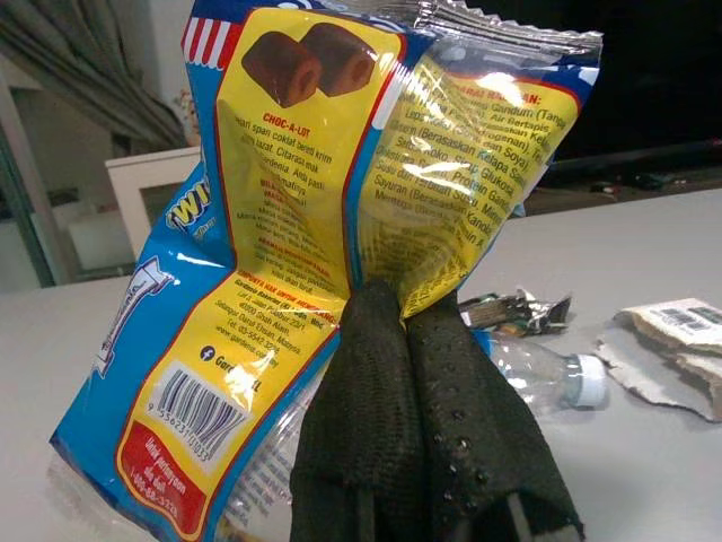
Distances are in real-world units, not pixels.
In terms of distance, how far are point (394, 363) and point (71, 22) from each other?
4.993ft

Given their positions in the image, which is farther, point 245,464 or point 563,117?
point 245,464

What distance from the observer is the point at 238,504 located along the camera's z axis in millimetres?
112

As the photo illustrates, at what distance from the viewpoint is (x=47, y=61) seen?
1.225 meters

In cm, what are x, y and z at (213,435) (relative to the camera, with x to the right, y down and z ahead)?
(-3.8, 4.0, 11.3)

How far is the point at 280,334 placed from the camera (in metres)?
0.115

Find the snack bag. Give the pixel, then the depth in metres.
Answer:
(340, 204), 0.094 metres

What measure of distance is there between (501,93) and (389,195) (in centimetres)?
2.7

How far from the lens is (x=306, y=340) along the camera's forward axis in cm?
11.3

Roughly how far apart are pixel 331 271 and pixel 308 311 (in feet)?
0.044

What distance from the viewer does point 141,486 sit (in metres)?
0.122

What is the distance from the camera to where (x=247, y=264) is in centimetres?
12.2

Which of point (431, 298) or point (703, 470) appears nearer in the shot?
point (431, 298)

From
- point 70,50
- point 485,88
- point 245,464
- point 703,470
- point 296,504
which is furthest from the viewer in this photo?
point 70,50

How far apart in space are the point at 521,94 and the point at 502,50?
11 millimetres

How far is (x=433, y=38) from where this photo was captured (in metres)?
0.085

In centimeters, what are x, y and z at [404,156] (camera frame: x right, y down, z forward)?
(0.7, -2.2, 8.5)

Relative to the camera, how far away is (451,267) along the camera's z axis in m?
0.087
